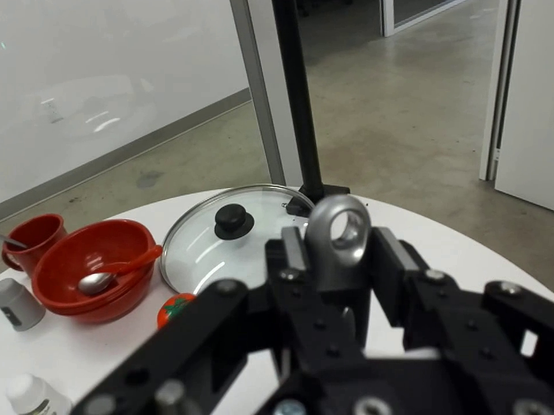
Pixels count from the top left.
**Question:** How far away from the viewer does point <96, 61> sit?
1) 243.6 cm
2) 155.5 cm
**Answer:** 1) 243.6 cm

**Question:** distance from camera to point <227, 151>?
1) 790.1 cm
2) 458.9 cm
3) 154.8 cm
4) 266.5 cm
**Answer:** 4) 266.5 cm

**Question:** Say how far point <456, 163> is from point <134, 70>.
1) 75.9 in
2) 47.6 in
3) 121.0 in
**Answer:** 1) 75.9 in

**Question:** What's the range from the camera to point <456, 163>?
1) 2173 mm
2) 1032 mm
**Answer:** 1) 2173 mm

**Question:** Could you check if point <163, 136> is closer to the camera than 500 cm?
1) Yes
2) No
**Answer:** 1) Yes

